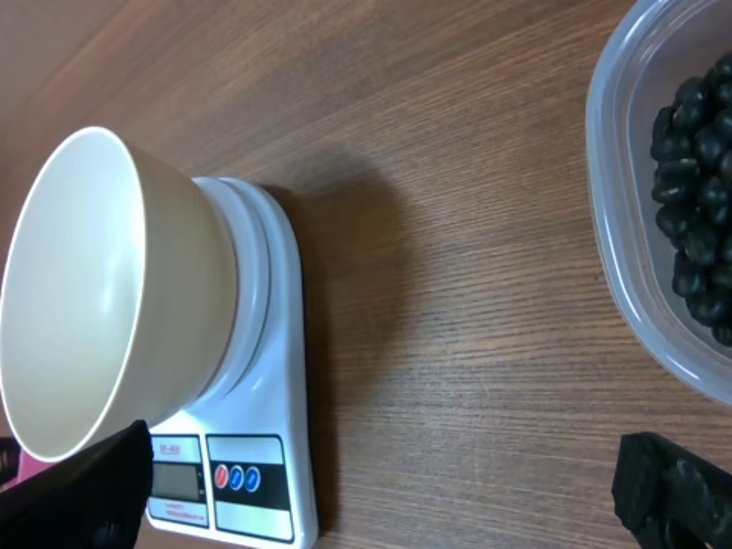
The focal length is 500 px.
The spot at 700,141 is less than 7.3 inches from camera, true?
Yes.
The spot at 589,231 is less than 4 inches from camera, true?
No.
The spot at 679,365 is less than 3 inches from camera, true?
No.
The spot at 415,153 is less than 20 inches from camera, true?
Yes.
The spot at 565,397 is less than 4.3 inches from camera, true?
No.
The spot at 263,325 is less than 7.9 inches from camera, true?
No.
